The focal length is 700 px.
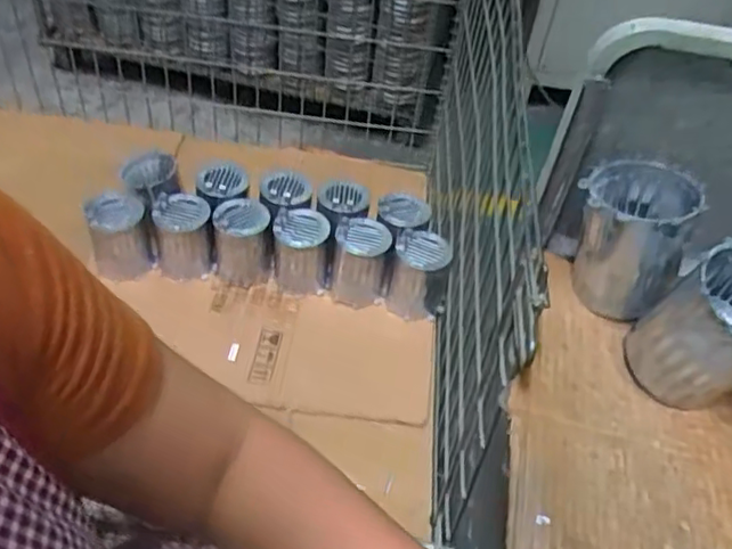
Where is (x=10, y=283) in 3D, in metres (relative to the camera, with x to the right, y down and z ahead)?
(-0.141, 0.003, 0.278)

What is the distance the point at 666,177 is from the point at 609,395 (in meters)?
0.196

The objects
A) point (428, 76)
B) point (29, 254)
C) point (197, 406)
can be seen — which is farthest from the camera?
point (428, 76)

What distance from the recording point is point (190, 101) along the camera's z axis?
1.854 meters

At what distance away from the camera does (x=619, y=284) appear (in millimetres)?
599

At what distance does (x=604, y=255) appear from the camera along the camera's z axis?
1.993 ft

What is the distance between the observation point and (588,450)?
52.4cm

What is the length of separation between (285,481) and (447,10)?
1230mm

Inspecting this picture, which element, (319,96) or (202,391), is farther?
(319,96)

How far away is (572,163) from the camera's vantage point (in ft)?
2.044

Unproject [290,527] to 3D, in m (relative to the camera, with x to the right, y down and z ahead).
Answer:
(-0.044, 0.148, 0.407)

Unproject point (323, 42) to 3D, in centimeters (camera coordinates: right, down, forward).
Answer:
(-11.3, -61.2, 184.5)

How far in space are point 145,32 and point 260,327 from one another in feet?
4.011

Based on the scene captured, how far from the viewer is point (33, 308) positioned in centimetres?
28.8

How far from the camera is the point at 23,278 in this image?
28.5 cm

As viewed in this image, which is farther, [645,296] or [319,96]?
[319,96]

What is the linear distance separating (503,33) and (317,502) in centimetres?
73.0

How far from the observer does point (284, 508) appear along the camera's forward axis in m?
0.409

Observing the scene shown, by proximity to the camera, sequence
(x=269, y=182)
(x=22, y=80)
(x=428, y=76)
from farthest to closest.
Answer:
1. (x=428, y=76)
2. (x=22, y=80)
3. (x=269, y=182)

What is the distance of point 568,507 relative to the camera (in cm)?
49.3

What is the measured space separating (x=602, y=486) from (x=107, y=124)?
58.19 inches

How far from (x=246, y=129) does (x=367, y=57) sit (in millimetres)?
406

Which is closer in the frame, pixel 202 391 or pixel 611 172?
pixel 202 391
